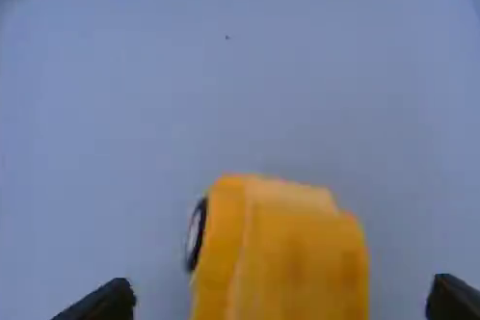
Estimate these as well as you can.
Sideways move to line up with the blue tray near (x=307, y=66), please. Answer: 1.3 cm to the right, more or less.
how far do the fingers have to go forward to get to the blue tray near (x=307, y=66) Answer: Close to 13.4 cm.
